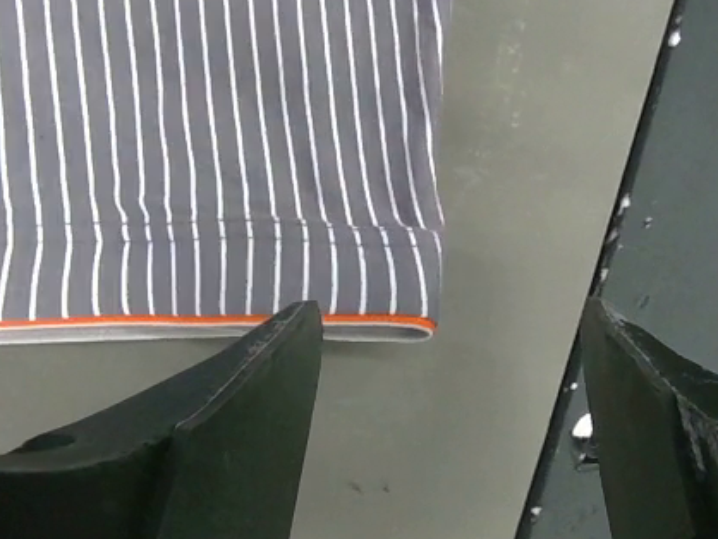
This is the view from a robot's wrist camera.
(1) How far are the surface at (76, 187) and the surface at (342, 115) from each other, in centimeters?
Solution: 7.4 cm
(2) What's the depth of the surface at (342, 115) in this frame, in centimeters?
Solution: 19.1 cm
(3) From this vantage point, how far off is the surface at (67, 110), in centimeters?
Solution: 19.0 cm
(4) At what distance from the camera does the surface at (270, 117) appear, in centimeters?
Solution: 19.1 cm
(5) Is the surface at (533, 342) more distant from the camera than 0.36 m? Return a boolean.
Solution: false
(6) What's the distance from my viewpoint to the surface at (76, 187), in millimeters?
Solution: 190 mm
